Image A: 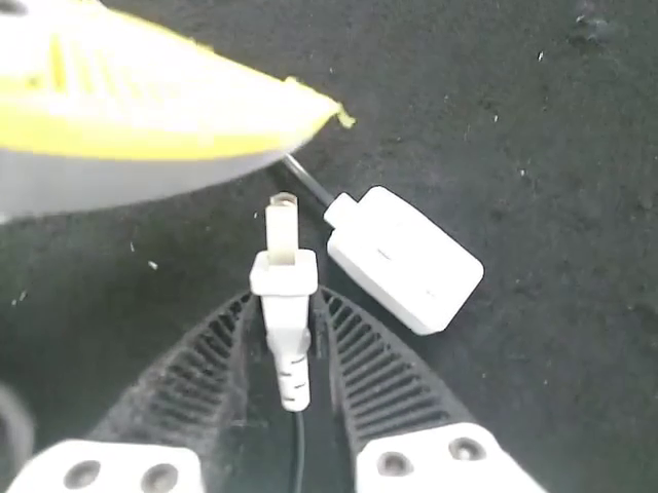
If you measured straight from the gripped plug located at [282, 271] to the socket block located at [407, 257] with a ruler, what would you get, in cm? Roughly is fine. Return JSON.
{"estimate_cm": 6}
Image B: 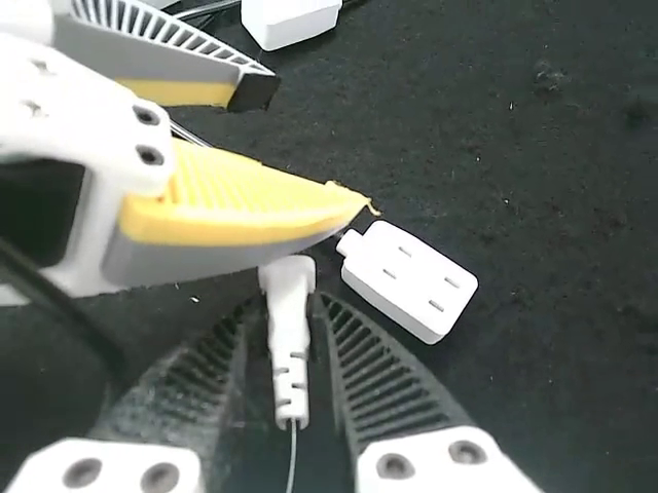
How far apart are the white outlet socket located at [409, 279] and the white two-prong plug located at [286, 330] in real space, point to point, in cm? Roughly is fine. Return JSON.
{"estimate_cm": 8}
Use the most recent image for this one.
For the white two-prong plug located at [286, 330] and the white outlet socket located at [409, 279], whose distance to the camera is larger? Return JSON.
{"estimate": "white outlet socket"}
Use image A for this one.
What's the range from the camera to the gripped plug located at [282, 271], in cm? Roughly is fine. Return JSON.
{"estimate_cm": 11}
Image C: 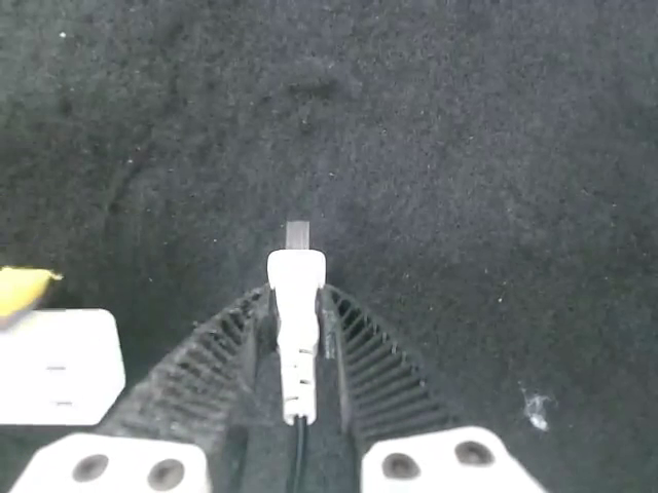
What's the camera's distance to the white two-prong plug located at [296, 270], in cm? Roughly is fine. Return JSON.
{"estimate_cm": 12}
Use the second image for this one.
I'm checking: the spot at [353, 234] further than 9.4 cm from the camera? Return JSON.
{"estimate": true}
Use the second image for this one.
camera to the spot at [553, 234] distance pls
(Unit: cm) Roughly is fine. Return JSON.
{"estimate_cm": 22}
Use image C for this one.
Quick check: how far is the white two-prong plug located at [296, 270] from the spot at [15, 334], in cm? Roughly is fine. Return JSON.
{"estimate_cm": 9}
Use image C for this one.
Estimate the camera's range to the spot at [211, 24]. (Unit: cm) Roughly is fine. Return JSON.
{"estimate_cm": 15}
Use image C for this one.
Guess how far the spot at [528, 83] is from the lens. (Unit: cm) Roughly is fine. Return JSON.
{"estimate_cm": 15}
